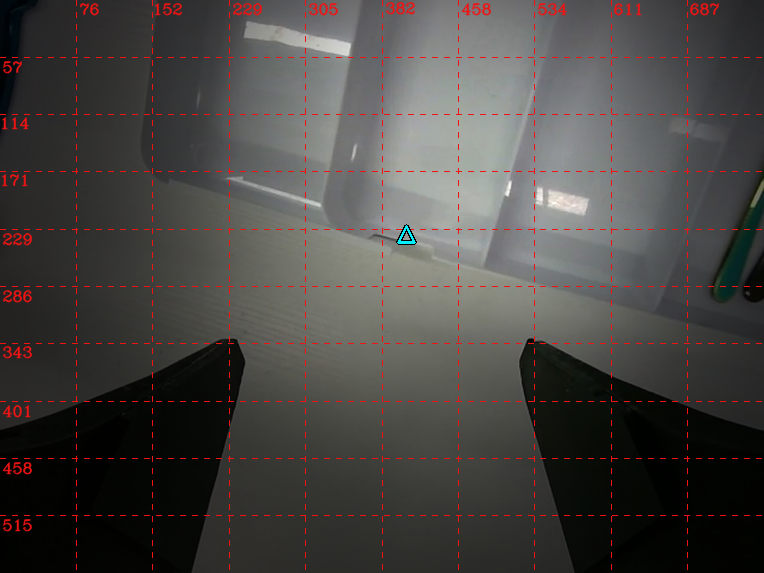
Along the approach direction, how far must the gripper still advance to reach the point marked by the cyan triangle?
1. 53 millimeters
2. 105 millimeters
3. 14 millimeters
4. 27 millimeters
2
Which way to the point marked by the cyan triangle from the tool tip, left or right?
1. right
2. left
1
